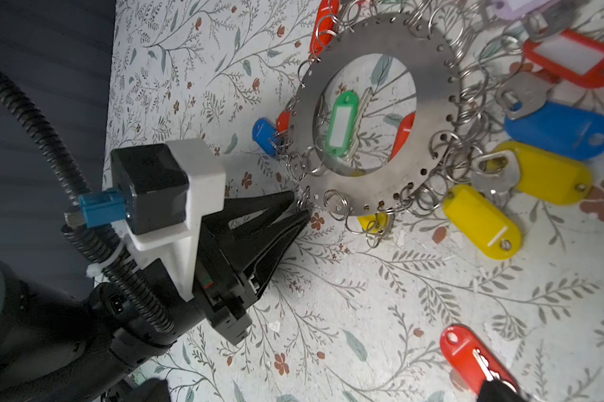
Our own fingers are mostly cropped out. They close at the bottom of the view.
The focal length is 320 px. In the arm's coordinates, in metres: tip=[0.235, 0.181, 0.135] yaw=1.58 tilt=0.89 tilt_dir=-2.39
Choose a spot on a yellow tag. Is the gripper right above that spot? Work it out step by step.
Yellow tag: at (474, 215)
Where the gripper would land: (454, 328)
Gap right in the picture ≈ 0.018 m
Gap up in the picture ≈ 0.062 m
Picture right, in the arm's axes = (cos(yaw), sin(yaw)) = (cos(1.58), sin(1.58)) = (-0.009, 1.000)
Picture up, in the arm's axes = (-sin(yaw), cos(yaw)) = (-1.000, -0.009)
Move = gap right · picture right + gap up · picture up = 0.018 · (-0.009, 1.000) + 0.062 · (-1.000, -0.009) = (-0.062, 0.017) m
Goal = tip + move = (0.235, 0.181) + (-0.062, 0.017) = (0.173, 0.198) m
Length of the move = √((-0.062)² + 0.017²) = 0.064 m
Lined up (within 0.02 m)? 0.064 ≥ 0.02, so no
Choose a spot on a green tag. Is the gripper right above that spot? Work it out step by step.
Green tag: at (339, 138)
Where the gripper would land: (454, 328)
Gap right in the picture ≈ -0.079 m
Gap up in the picture ≈ 0.129 m
Picture right, in the arm's axes = (cos(yaw), sin(yaw)) = (cos(1.58), sin(1.58)) = (-0.009, 1.000)
Picture up, in the arm's axes = (-sin(yaw), cos(yaw)) = (-1.000, -0.009)
Move = gap right · picture right + gap up · picture up = -0.079 · (-0.009, 1.000) + 0.129 · (-1.000, -0.009) = (-0.128, -0.080) m
Goal = tip + move = (0.235, 0.181) + (-0.128, -0.080) = (0.107, 0.101) m
Length of the move = √((-0.128)² + (-0.080)²) = 0.151 m
Lined up (within 0.02 m)? 0.151 ≥ 0.02, so no
